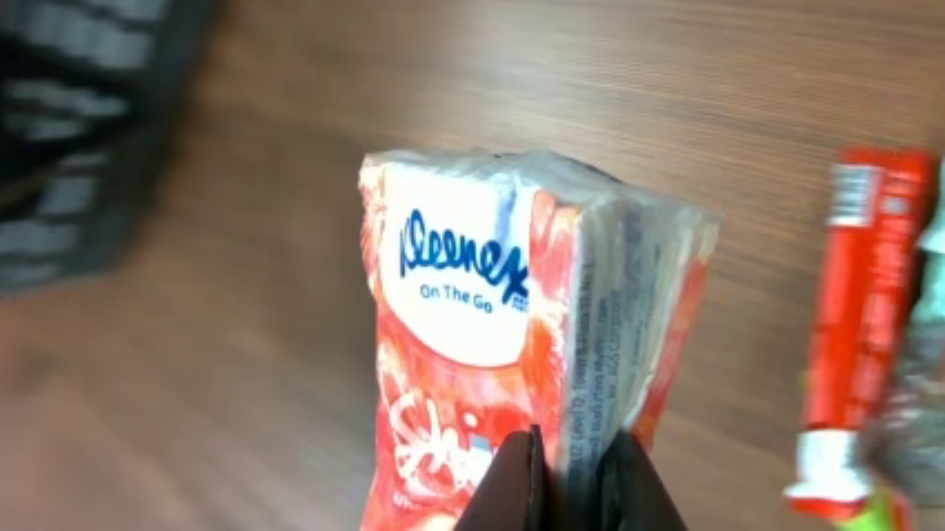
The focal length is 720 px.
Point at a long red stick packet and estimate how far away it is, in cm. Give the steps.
Position in the image: (881, 176)
Edge pixels: (833, 519), (888, 152)
Span in the image = √((888 - 833)² + (519 - 152)²) = 371 px
Actual span ≈ 14.0 cm
Depth = focal length × actual span / span in the image = 720 × 14.0 / 371 = 27.2 cm
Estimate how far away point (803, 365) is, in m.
0.306
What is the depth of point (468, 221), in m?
0.105
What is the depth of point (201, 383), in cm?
48.0
